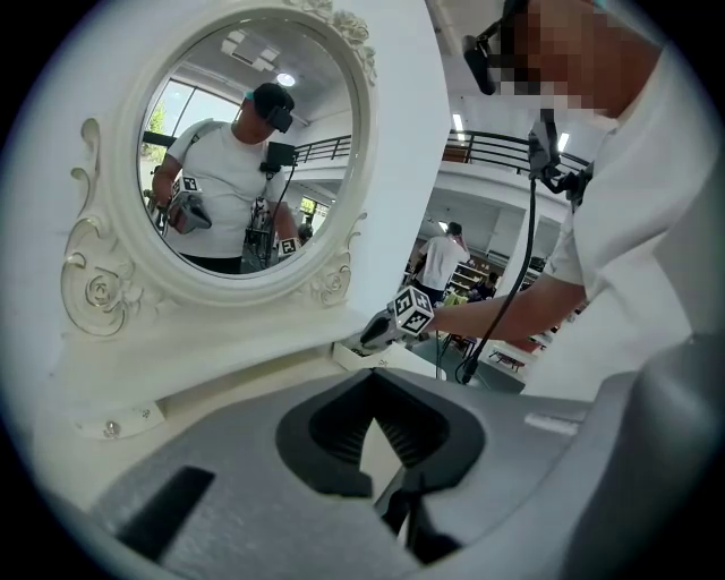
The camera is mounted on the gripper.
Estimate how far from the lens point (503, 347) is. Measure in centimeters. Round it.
270cm

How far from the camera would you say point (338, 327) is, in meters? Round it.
0.48m

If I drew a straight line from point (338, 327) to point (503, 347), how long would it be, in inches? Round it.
145in

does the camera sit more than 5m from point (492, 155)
no

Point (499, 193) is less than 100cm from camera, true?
no

